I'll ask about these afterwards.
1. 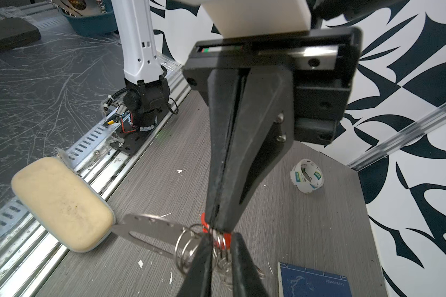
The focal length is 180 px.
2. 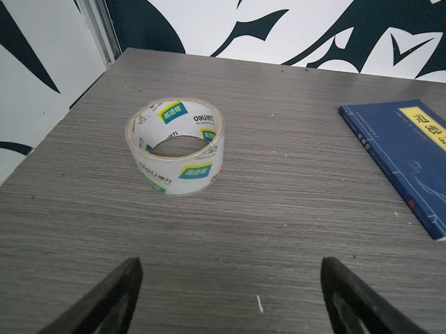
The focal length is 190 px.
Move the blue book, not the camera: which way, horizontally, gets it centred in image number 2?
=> left
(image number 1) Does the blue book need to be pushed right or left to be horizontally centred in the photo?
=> left
